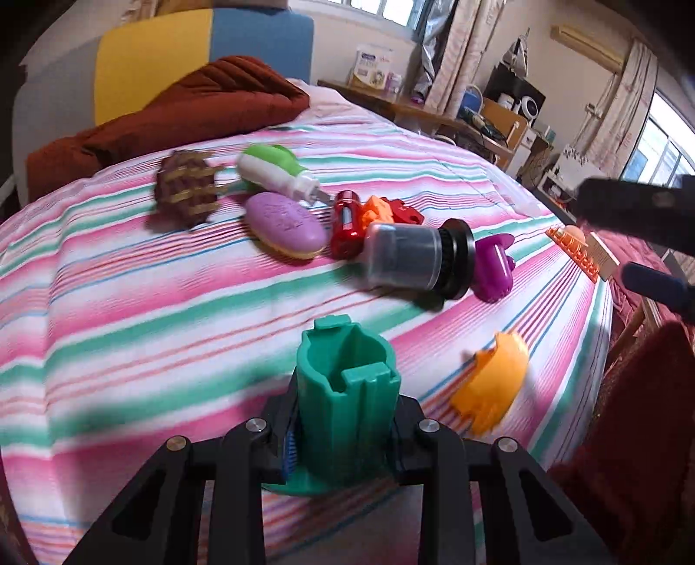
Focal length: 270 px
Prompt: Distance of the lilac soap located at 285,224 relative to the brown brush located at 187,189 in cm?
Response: ~7.9 centimetres.

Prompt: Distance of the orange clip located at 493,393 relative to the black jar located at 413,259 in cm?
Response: ~9.2 centimetres.

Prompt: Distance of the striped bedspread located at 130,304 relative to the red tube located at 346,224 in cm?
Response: ~15.8 centimetres.

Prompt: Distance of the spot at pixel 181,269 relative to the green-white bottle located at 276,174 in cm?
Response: ~10.3 centimetres.

